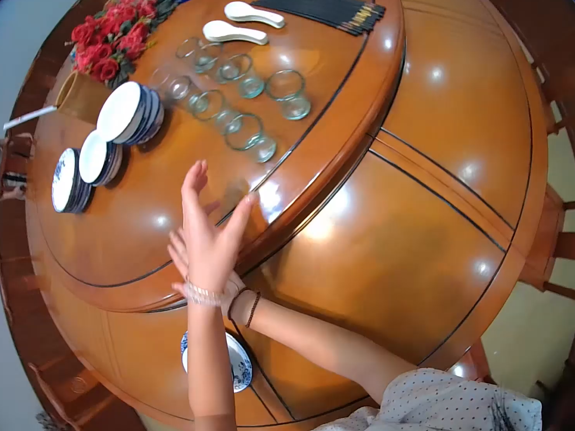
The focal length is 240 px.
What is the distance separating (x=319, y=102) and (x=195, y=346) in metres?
0.364

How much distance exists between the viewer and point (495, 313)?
296 millimetres

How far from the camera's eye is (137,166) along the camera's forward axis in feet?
1.323

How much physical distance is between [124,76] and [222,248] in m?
0.603

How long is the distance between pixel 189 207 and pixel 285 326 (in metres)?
0.190

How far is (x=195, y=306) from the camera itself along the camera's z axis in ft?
0.707

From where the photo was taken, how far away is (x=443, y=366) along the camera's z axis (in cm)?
31.6

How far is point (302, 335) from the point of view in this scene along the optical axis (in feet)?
0.909

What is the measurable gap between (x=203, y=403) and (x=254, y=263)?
0.771 ft

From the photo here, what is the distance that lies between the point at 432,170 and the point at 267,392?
516mm

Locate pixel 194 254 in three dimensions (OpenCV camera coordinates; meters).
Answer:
(-0.089, 0.037, 0.216)

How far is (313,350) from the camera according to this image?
26.8 centimetres

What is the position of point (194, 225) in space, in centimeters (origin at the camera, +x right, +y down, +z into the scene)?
(-8.8, 0.8, 21.5)

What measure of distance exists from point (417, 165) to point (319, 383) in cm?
41.5

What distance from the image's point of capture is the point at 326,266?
14.88 inches

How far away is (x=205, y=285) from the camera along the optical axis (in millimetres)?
213

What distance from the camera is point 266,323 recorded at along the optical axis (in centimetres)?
29.1

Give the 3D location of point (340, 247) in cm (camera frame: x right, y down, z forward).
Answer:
(8.7, 5.2, 38.3)
